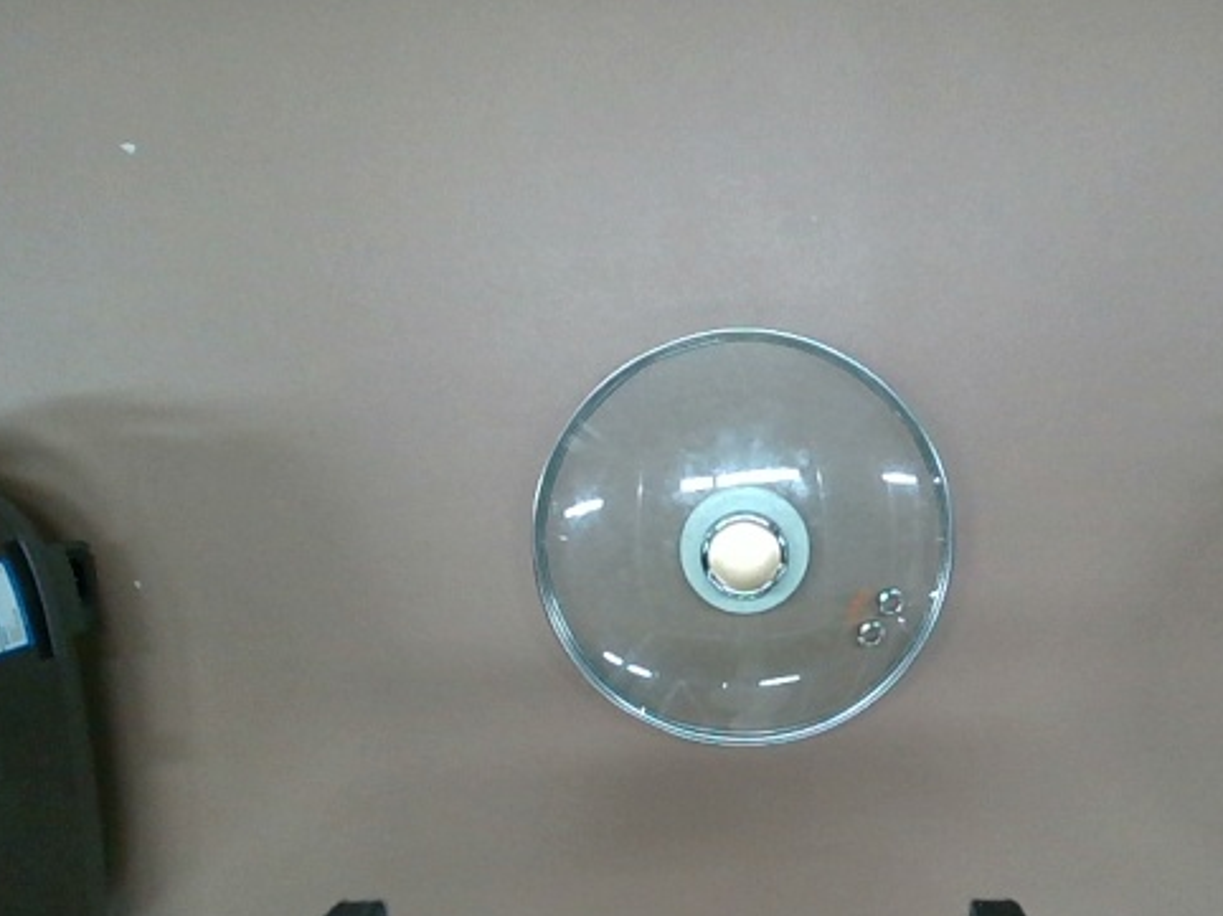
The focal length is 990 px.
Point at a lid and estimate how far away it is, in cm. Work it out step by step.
Location: (744, 503)
Endpoints: (536, 537), (950, 537)
Span in pixels = 950 - 536 = 414 px
True span: about 23.7 cm
Distance from the camera = focal length * true span / span in pixels = 990 * 23.7 / 414 = 56.7 cm
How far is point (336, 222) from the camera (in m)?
0.545
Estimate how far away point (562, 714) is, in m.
0.580
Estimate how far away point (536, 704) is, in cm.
58.0
